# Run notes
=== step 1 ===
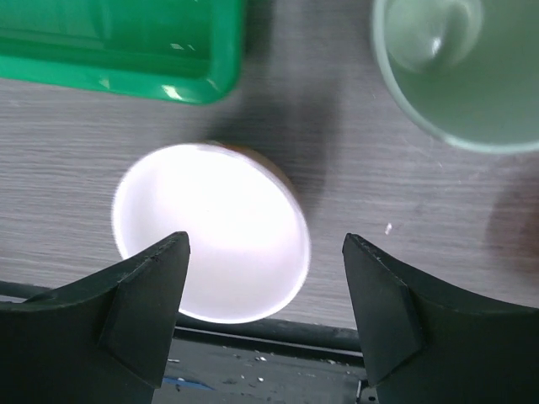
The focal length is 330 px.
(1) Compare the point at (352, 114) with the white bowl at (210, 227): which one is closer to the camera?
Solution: the point at (352, 114)
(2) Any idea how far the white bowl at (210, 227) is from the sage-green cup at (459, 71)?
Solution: ~7.1 in
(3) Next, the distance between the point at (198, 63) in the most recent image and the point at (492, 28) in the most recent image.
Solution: ~6.3 in
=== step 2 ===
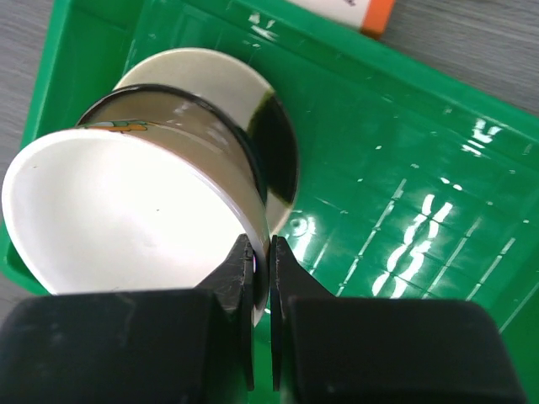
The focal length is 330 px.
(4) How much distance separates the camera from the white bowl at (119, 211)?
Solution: ~6.2 in
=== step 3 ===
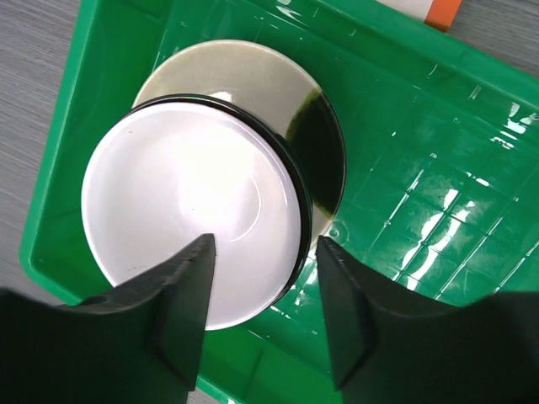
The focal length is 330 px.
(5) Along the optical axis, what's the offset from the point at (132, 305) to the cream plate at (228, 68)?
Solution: ~5.2 in
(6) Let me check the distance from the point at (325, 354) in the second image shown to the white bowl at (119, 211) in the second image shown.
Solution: ~5.6 in
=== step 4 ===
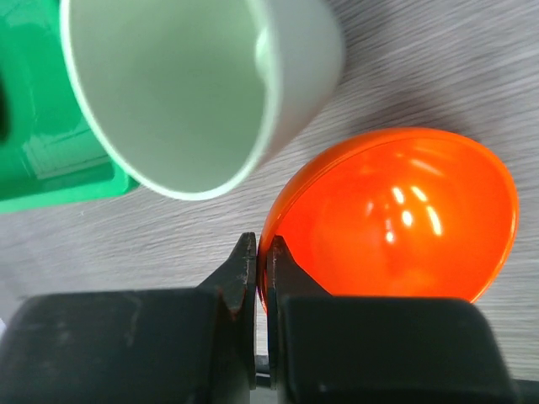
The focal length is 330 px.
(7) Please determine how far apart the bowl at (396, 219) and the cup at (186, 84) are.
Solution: ~4.6 in
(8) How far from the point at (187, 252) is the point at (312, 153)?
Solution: ~6.0 in
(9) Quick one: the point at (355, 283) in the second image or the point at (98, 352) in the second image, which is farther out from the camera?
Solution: the point at (355, 283) in the second image
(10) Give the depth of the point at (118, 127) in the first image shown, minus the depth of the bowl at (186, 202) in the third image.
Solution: 2.3 in
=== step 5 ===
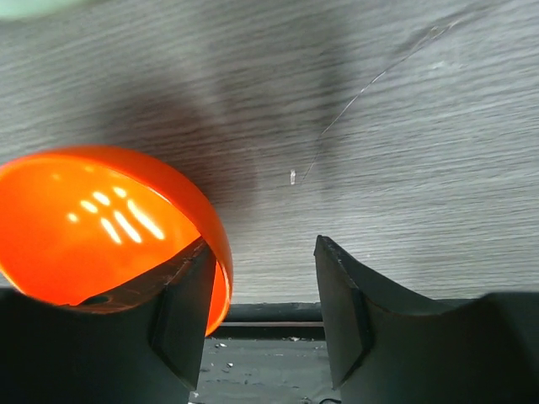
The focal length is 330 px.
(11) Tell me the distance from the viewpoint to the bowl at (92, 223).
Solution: ~7.1 in
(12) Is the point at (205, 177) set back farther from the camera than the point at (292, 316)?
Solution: no
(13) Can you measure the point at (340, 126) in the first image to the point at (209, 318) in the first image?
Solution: ~5.7 in
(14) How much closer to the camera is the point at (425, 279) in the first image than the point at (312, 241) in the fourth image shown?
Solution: 2.8 in
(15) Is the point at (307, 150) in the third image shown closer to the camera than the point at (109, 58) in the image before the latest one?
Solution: no
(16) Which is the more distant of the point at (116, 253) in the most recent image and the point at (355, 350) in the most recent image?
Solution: the point at (116, 253) in the most recent image
